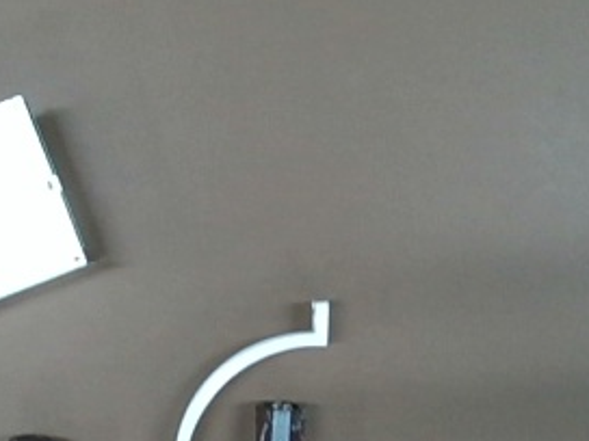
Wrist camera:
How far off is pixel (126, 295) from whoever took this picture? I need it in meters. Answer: The depth is 0.490 meters.
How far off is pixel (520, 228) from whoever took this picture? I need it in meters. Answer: The depth is 0.511 meters.
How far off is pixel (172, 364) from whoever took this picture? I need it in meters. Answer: The depth is 0.492 meters.
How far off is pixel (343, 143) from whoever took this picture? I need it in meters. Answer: The depth is 0.503 meters.
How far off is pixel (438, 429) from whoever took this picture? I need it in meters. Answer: The depth is 0.505 meters.
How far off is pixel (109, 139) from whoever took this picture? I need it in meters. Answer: The depth is 0.491 meters.
